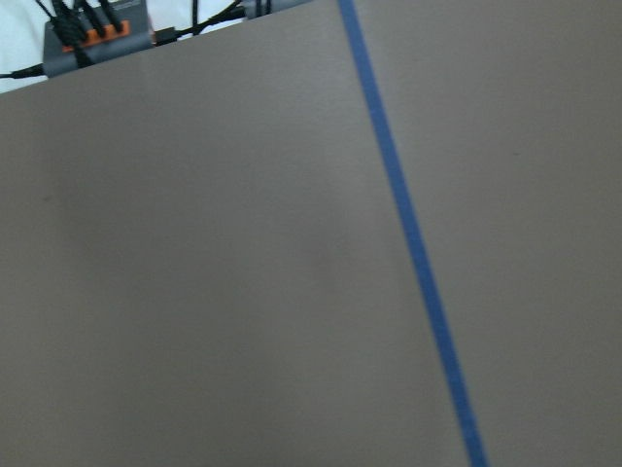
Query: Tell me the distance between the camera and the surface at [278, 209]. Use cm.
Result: 28 cm
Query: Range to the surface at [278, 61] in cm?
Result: 29 cm
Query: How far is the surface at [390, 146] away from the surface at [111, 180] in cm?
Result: 18 cm
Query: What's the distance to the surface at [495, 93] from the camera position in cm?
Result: 29 cm
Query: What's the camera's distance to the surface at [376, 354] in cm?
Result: 27 cm
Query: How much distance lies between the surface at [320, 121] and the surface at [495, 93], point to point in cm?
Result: 11 cm
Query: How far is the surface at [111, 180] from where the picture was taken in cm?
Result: 29 cm
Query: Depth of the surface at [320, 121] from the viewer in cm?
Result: 29 cm
